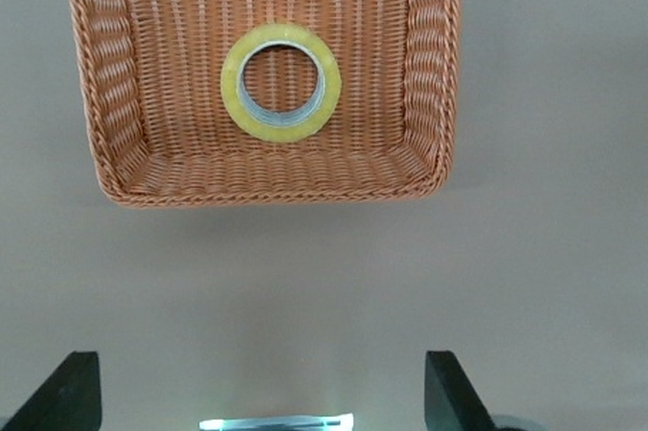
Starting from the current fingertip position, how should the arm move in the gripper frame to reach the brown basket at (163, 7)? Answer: 0.122m left, 0.172m up and 0.385m forward from the fingertips.
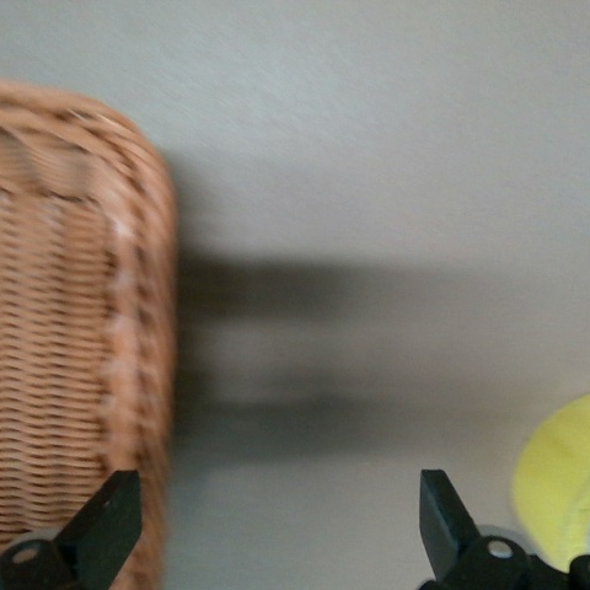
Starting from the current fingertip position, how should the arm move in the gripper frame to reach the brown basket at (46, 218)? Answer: 0.108m left, 0.094m up and 0.055m forward from the fingertips.
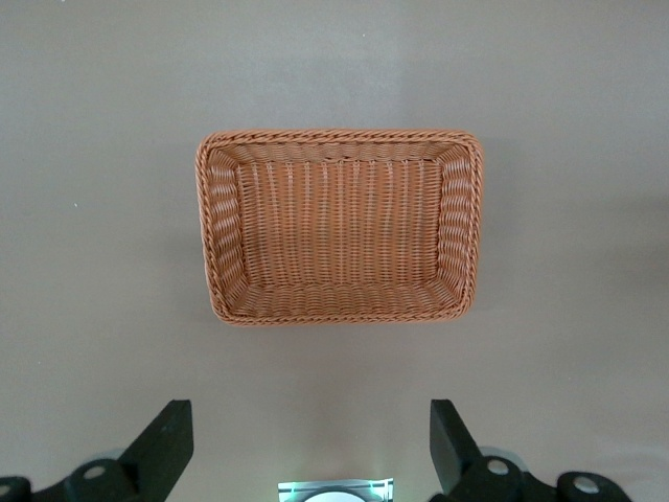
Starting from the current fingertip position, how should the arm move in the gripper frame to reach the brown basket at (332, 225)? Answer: 0.003m right, 0.069m up and 0.396m forward from the fingertips.
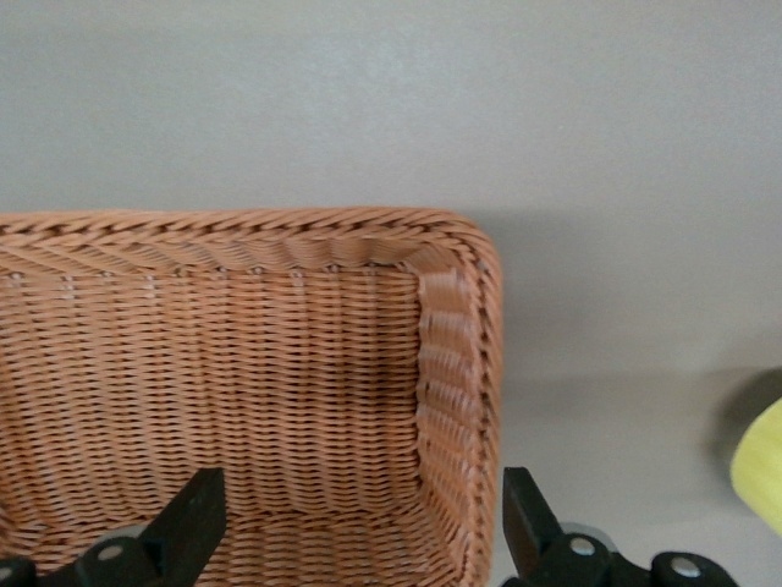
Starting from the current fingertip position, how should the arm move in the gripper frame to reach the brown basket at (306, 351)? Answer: 0.044m left, 0.020m up and 0.124m forward from the fingertips.
